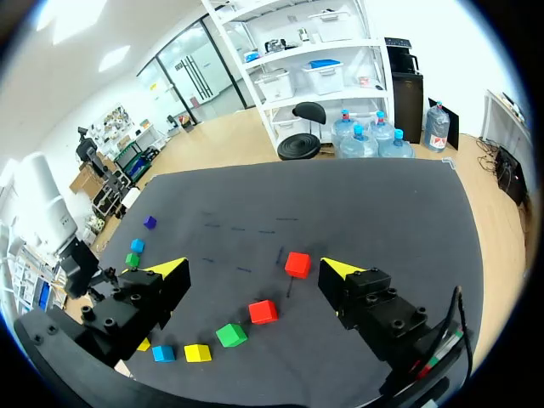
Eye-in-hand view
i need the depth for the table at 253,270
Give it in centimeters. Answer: Looks like 29.7cm.
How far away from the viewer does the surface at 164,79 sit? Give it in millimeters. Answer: The depth is 3400mm.
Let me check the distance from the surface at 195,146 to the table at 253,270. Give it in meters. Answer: The distance is about 3.238m.
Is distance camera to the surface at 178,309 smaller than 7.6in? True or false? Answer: false
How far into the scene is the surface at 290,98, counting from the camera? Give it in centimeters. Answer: Approximately 137.2cm.
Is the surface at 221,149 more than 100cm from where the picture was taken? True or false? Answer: true
